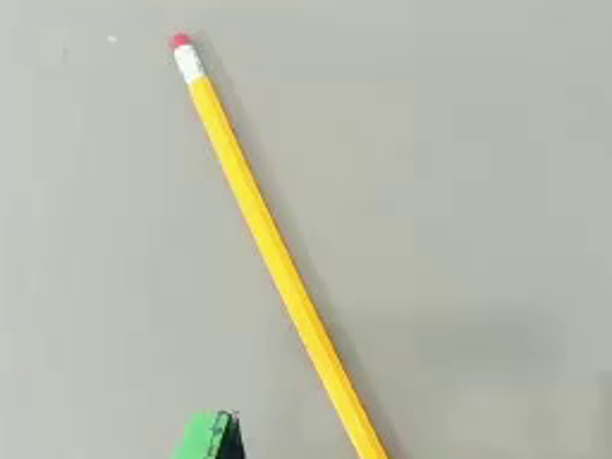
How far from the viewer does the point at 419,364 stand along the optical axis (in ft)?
0.82

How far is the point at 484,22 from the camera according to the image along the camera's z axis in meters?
0.25

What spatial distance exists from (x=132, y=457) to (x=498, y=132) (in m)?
0.16

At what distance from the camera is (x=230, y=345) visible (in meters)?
0.27

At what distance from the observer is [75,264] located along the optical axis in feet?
0.94

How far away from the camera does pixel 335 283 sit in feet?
0.85

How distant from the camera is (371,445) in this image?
0.809 ft

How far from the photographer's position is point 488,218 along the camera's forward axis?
0.808ft

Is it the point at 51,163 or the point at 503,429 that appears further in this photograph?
the point at 51,163

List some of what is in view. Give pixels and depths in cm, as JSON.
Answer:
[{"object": "yellow pencil", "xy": [307, 309], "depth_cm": 25.7}]

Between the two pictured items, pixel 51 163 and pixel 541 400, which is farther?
pixel 51 163

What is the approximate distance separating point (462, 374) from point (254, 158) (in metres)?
0.09

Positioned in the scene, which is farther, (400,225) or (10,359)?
(10,359)

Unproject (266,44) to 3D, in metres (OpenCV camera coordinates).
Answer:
(-0.013, -0.058, 0.271)

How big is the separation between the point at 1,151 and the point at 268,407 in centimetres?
13.3

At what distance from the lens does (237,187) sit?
265 millimetres

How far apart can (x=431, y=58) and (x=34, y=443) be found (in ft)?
0.61

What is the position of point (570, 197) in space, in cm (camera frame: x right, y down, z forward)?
(7.5, -0.9, 23.9)
